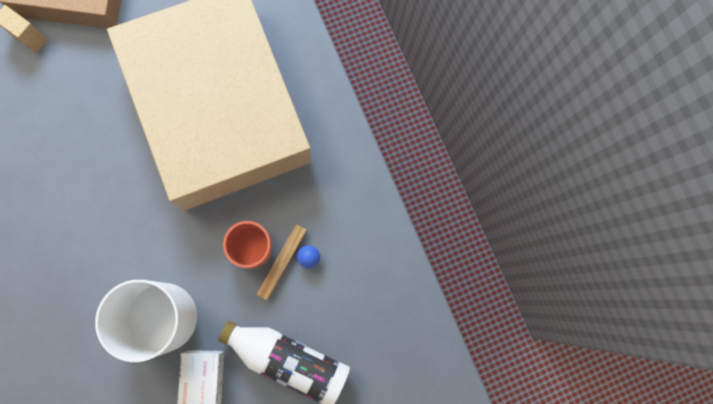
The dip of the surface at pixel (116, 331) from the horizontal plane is 90 deg.
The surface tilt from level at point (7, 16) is 0 deg.
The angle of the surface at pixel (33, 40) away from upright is 0 deg.
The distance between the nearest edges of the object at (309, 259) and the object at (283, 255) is 6 millimetres.
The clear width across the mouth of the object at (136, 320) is 91 millimetres.
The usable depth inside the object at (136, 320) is 116 millimetres.
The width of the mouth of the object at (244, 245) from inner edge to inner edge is 55 millimetres.
